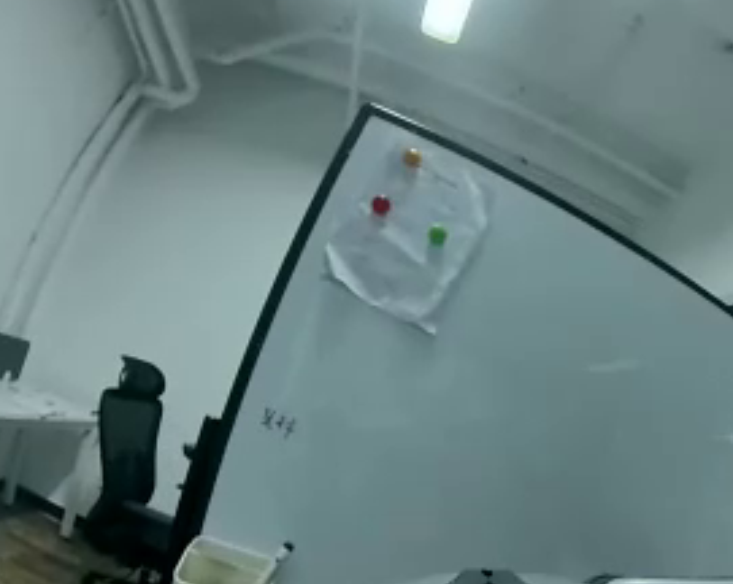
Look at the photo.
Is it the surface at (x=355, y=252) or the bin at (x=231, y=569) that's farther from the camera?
surface at (x=355, y=252)
